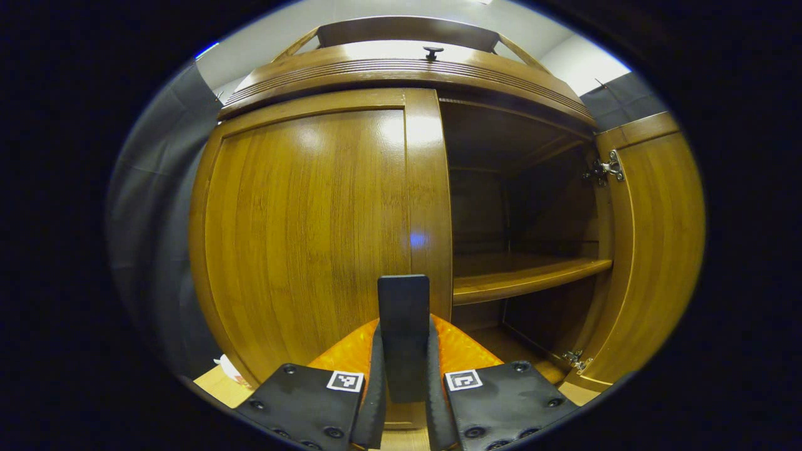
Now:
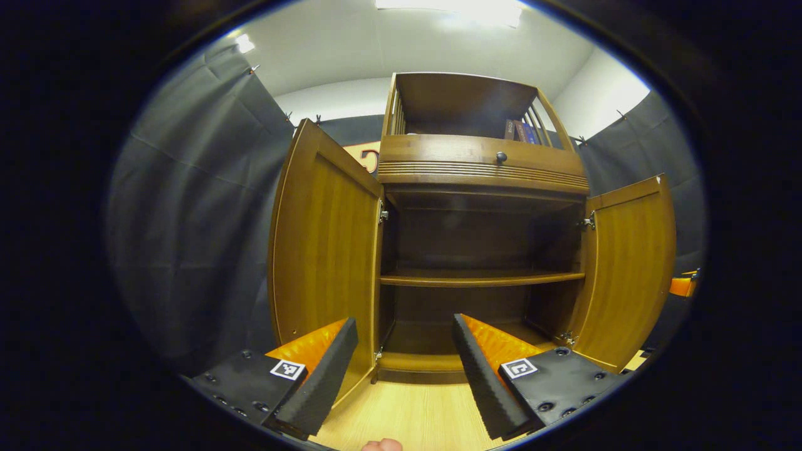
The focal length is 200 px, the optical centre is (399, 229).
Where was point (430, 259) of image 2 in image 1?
hidden
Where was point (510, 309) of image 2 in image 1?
[482, 311]
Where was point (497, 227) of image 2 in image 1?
[451, 193]
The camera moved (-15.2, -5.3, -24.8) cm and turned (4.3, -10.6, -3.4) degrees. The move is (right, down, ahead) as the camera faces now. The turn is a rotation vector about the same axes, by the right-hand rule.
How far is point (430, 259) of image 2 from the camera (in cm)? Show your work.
Match in image 1: hidden, so can't triangulate
Depth by eye ≈ 74.2 cm
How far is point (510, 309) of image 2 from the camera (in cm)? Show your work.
Match in image 1: (482, 311)
Lens distortion: too large to triangulate
Depth by eye ≈ 69.2 cm
